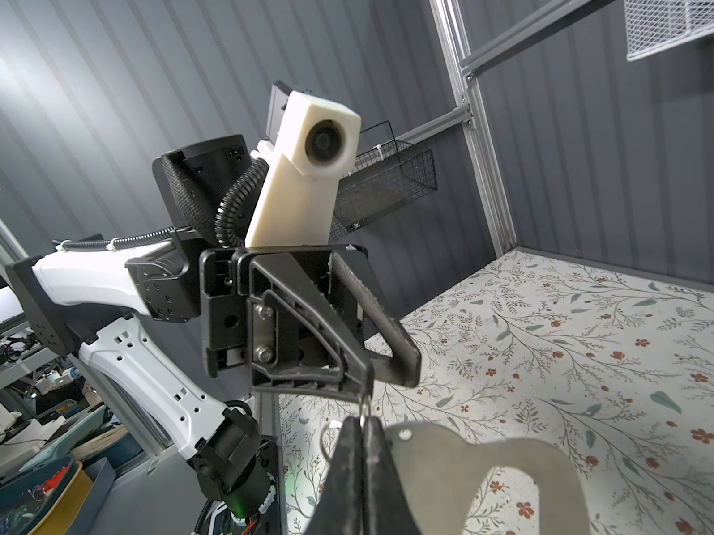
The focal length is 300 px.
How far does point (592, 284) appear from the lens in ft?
1.888

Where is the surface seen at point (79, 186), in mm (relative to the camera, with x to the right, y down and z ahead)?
(-532, -146, 588)

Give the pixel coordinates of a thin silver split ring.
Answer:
[366,407]

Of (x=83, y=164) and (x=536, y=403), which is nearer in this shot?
(x=536, y=403)

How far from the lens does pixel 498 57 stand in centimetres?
65.3

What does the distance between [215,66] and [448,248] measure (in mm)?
680

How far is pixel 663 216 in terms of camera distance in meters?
0.505

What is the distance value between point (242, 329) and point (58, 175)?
67.2 cm

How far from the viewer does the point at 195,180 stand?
0.669 feet

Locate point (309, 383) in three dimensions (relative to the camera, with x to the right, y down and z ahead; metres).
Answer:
(-0.021, 0.049, 0.137)

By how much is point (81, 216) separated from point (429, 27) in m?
0.852

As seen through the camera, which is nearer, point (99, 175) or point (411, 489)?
point (411, 489)

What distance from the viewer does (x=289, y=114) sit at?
141mm

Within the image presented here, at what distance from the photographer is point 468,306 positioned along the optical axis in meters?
0.687

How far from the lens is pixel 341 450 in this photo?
7.7 centimetres

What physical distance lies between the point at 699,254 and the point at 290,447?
2.495ft

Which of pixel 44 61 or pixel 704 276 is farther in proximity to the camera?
pixel 44 61

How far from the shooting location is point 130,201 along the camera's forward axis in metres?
0.615
